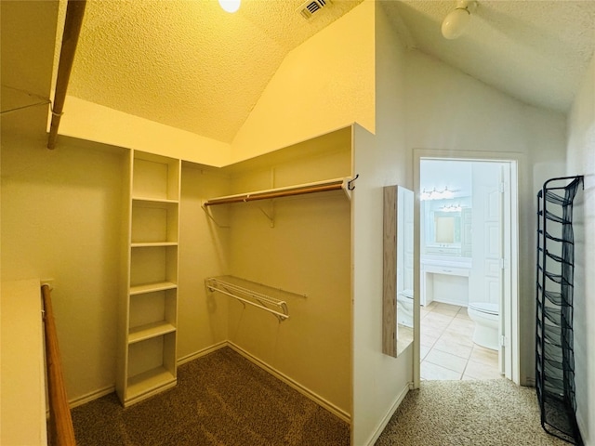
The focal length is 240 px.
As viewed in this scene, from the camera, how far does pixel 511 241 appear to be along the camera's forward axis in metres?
2.16

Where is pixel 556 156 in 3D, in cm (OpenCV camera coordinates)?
(220, -57, 204)

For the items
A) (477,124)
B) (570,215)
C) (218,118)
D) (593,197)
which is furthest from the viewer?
(218,118)

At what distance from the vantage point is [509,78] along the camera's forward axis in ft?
6.24

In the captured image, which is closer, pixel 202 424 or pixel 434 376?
pixel 202 424

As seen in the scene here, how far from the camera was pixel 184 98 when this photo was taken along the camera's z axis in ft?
7.20

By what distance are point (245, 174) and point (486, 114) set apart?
233 cm

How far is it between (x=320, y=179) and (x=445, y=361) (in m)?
2.44

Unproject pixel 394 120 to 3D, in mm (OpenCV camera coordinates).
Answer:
(783, -828, 1930)

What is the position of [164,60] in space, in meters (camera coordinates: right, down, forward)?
(-1.06, -1.29, 1.90)

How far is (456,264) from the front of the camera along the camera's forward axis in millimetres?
4094

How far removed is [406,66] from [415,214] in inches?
52.4

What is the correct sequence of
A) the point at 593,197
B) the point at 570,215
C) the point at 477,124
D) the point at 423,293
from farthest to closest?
the point at 423,293 → the point at 477,124 → the point at 570,215 → the point at 593,197

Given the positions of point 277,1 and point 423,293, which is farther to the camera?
point 423,293

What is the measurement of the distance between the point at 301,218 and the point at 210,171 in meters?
1.25

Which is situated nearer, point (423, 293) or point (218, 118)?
point (218, 118)

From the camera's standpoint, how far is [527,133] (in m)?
2.10

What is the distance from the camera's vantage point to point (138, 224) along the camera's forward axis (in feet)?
7.06

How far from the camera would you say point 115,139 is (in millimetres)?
2051

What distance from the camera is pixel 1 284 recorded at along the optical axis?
1528 millimetres

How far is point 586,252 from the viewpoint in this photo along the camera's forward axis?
161cm

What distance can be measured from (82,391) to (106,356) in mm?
265

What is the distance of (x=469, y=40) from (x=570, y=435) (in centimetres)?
283
